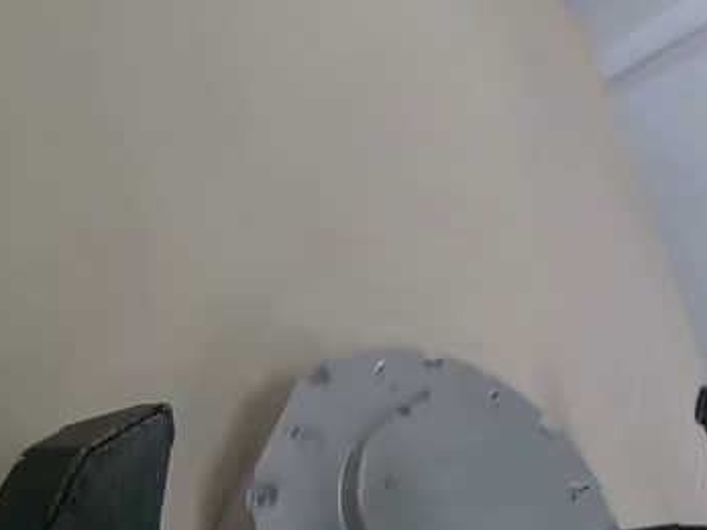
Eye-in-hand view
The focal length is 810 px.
Point (434, 406) has a depth from the camera of 185 mm.
The distance between the lens and point (349, 380) is 182 mm.
Of point (72, 435) and point (298, 498), nearest the camera position is point (72, 435).
